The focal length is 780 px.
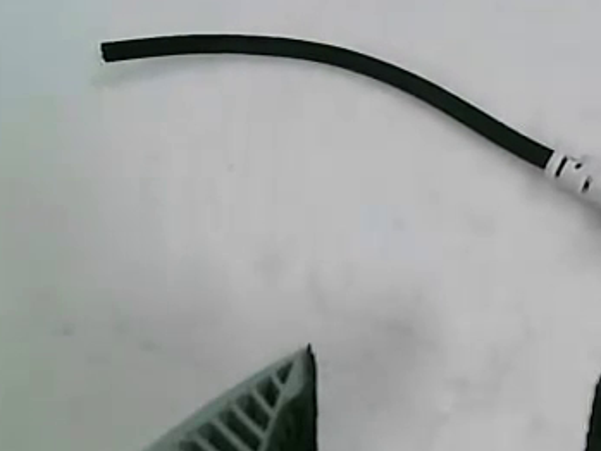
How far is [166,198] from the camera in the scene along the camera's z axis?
0.214m

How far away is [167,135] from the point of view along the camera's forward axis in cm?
22.0

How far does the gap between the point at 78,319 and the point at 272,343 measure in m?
0.054

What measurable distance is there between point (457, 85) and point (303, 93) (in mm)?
42

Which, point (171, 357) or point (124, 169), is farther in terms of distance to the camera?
point (124, 169)

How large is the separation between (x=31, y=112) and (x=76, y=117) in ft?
0.049

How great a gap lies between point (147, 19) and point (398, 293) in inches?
4.47

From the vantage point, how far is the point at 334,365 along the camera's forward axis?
18.7 centimetres

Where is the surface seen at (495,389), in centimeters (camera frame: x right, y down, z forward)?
(4.5, 3.8, 17.5)

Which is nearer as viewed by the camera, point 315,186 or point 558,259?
point 558,259

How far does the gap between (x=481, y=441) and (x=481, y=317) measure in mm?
28

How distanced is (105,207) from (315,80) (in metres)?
0.067

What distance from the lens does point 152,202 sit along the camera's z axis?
0.704 ft

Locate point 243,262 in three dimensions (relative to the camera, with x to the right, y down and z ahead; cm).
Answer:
(-1.5, 1.0, 20.2)

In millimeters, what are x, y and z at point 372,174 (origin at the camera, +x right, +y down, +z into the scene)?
(19, -13, 200)

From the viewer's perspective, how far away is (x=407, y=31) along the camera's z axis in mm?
211

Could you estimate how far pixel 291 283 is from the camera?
0.645ft

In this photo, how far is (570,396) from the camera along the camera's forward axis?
171 millimetres

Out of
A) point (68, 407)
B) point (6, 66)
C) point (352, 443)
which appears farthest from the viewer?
point (6, 66)

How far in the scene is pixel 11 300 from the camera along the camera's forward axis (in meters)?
0.216

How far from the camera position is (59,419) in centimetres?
20.1

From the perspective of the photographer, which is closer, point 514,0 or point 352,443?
point 352,443

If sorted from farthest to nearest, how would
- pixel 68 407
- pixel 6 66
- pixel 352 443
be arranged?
1. pixel 6 66
2. pixel 68 407
3. pixel 352 443
